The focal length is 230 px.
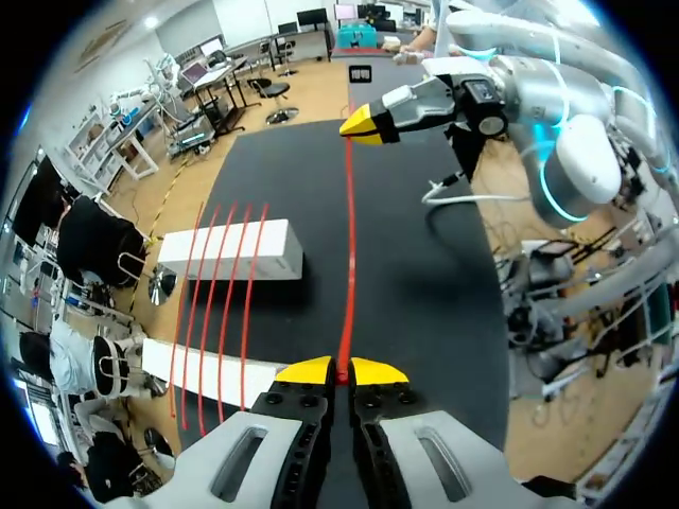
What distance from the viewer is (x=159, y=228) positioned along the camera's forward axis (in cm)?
155.2

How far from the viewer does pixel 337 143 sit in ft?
1.855

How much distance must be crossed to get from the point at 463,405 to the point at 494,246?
1.294m

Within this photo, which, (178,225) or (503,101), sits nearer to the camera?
(503,101)

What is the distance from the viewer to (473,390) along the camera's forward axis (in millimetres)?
306

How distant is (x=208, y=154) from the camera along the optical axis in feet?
6.226

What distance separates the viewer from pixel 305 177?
51.7 centimetres

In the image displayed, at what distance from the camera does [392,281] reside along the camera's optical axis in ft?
1.313

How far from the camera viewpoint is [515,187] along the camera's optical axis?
4.798ft

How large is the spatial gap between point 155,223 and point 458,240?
2412 mm

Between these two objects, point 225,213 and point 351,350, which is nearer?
point 351,350

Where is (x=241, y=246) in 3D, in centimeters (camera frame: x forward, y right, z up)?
(32.4, -16.1, 2.4)

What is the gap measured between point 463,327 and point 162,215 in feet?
7.894

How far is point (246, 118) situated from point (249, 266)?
8.745 feet

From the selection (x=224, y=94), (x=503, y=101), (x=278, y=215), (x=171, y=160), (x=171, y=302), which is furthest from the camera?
(x=224, y=94)

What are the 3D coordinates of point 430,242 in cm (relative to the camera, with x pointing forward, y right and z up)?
(42.6, 17.1, 4.0)

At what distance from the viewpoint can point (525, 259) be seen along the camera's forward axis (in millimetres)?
852

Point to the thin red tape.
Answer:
(351, 244)
